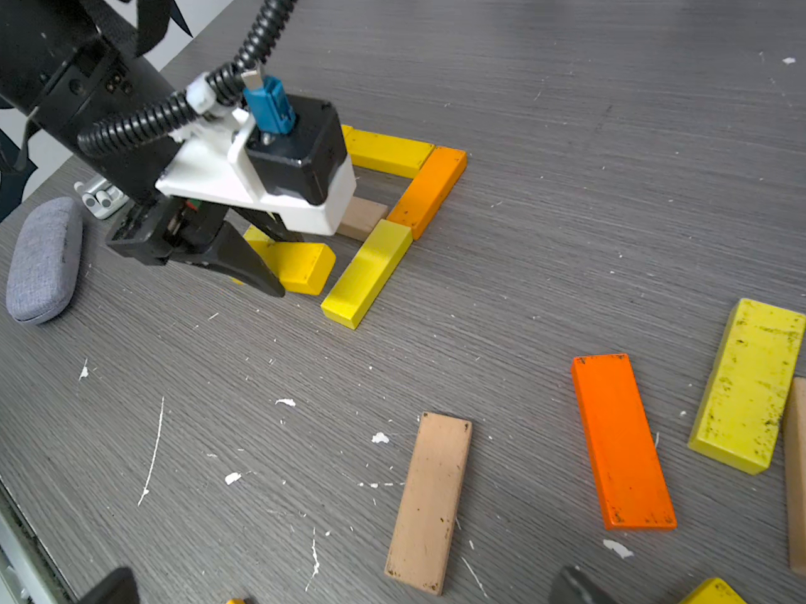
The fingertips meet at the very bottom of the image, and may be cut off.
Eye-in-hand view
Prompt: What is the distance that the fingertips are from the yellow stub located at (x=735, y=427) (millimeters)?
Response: 225 millimetres.

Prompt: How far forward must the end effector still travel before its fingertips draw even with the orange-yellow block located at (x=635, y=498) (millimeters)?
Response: 95 millimetres.

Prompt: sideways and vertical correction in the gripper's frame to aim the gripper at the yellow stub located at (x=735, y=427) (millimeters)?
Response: Right: 191 millimetres, then down: 41 millimetres.

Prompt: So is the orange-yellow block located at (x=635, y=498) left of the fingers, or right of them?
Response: Right.

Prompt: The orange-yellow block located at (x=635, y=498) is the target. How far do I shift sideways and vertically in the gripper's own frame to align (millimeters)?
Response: Right: 139 millimetres, then down: 69 millimetres.

